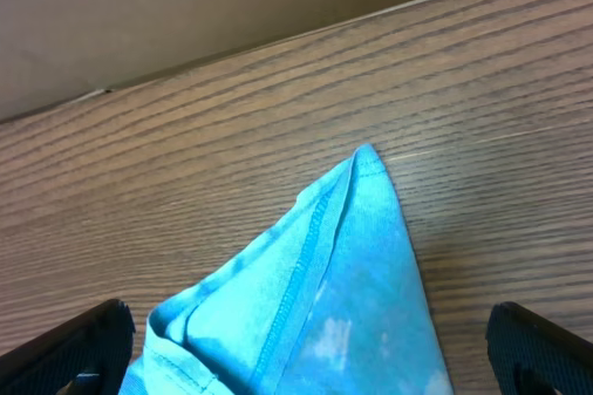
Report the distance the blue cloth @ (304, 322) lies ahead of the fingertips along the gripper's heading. 0.079 m forward.
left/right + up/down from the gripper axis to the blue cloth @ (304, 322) 0.003 m left, then 0.079 m down.
